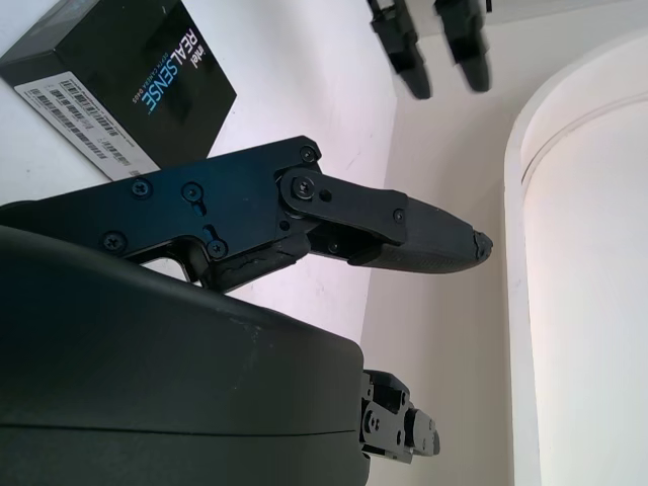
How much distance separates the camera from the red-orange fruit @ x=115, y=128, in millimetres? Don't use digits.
No red-orange fruit visible
If you measured from the camera, would the surface at x=551, y=50 or the box @ x=120, y=87 be closer?
The box @ x=120, y=87
Is the surface at x=309, y=31 nearer than 300 millimetres to the camera or not?
No
